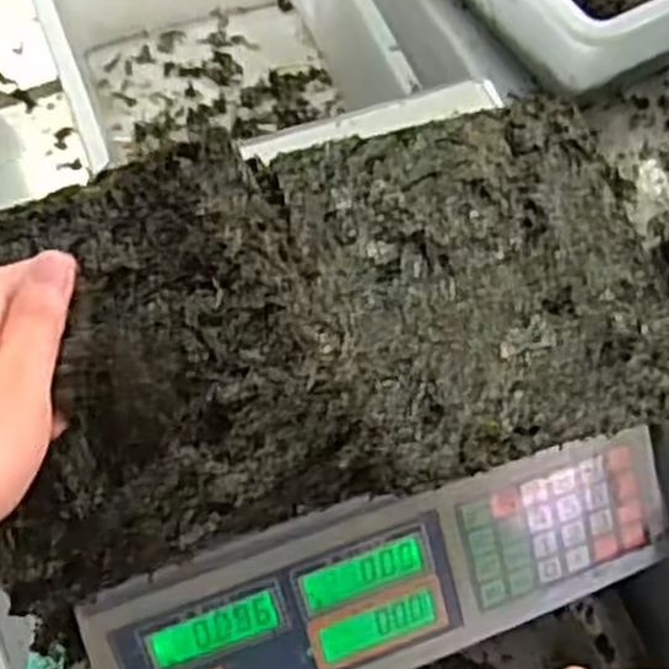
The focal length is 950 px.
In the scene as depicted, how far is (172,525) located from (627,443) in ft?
0.857

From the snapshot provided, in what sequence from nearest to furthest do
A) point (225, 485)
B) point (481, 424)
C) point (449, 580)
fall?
1. point (225, 485)
2. point (481, 424)
3. point (449, 580)

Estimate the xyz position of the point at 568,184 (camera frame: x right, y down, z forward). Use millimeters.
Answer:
(131, -84, 529)

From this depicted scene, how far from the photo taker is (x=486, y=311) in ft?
1.633

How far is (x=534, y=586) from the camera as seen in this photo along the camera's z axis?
545 mm

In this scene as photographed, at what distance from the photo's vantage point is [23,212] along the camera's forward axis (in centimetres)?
47.4

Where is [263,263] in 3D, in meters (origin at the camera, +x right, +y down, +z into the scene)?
(-0.035, -0.035, 0.462)

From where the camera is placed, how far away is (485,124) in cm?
54.3

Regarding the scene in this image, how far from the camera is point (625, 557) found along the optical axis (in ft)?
1.830

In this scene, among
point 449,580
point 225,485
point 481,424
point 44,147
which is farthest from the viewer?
point 44,147

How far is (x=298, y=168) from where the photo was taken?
0.525 metres

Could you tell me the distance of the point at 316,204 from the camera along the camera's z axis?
517 mm

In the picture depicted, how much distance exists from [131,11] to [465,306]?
58.8 centimetres

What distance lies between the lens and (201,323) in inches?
17.74

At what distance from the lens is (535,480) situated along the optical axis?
52.9cm

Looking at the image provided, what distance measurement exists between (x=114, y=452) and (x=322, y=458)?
0.320ft

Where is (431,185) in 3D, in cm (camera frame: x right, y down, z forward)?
(5.4, -8.2, 52.4)

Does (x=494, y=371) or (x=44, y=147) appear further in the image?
(x=44, y=147)

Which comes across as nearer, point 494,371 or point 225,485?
point 225,485

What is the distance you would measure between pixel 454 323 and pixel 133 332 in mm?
164

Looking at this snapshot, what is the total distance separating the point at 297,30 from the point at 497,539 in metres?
0.602

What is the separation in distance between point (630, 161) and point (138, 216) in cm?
39.9

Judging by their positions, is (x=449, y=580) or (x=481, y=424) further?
(x=449, y=580)
